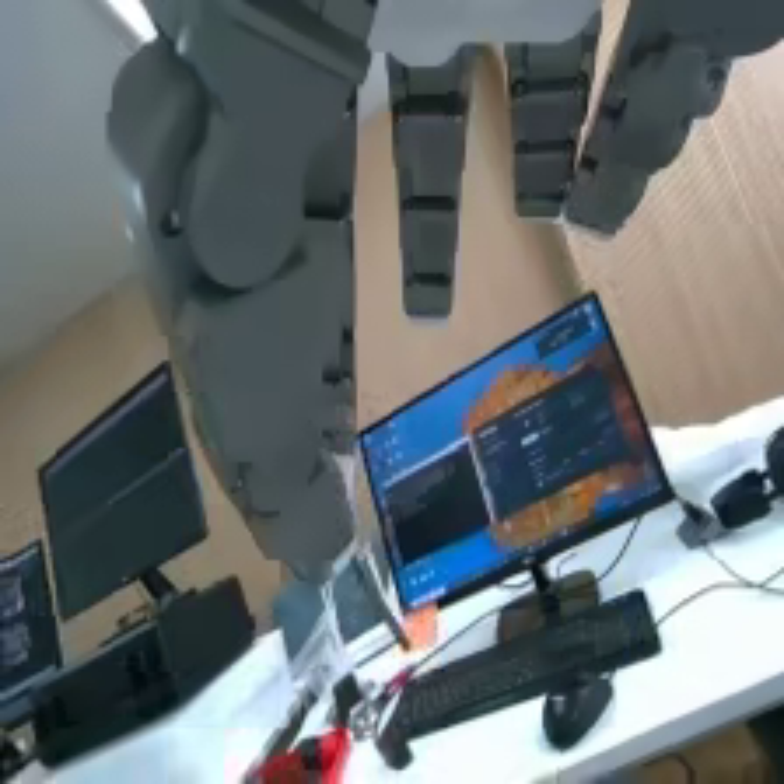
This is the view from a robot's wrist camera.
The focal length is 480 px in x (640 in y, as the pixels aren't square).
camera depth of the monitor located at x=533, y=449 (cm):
93.1
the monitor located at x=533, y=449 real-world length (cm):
53.2
